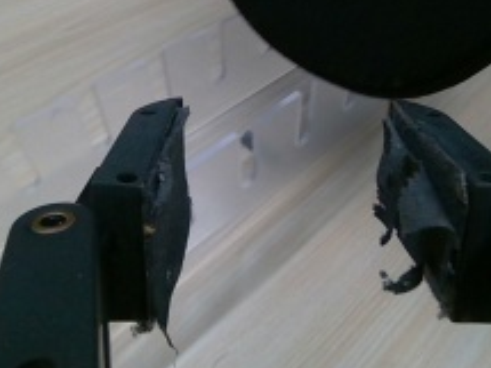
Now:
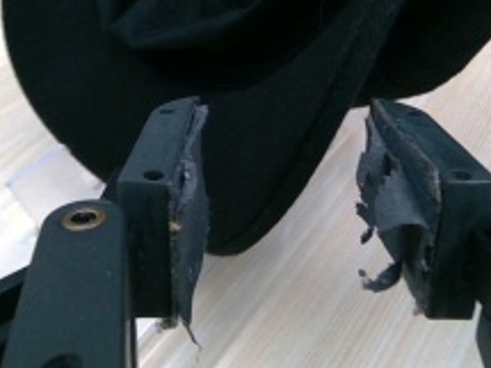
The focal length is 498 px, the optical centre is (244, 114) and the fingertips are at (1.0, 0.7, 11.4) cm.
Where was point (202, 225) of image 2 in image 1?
[414, 20]
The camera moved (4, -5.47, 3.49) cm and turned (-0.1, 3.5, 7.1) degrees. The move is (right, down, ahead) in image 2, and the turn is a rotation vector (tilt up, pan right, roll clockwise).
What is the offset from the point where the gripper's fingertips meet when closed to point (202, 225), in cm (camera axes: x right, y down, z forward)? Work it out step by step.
Same point in image 1: (414, 20)
Lens distortion: small
Without the rotation = (414, 20) rotated by (0.1, -3.5, -7.1) degrees = (368, 3)
Parallax in y = 3 - 225 = -222 px
Pixels from centre = 3 - 114 = -111 px
Depth = (focal length · move down - pixels from centre · move ahead) / parallax = (498 · (-5.47) - (-111) · 3.49) / (-222) = (-2724.06 - (-387.39)) / (-222) = -2336.67 / (-222) = 10.5 cm
Right of the camera = (x - centre x) · depth / focal length = (202 - 244) · 10.5 / 498 = -0.9 cm
Down from the camera = (y - centre y) · depth / focal length = (225 - 114) · 10.5 / 498 = 2.3 cm
Offset = (right, down, depth) - fingertips = (-0.9, 2.3, 10.5) - (1.0, 0.7, 11.4) = (-1.9, 1.6, -0.9) cm
If I closed now, would that point be between the fingertips? maybe
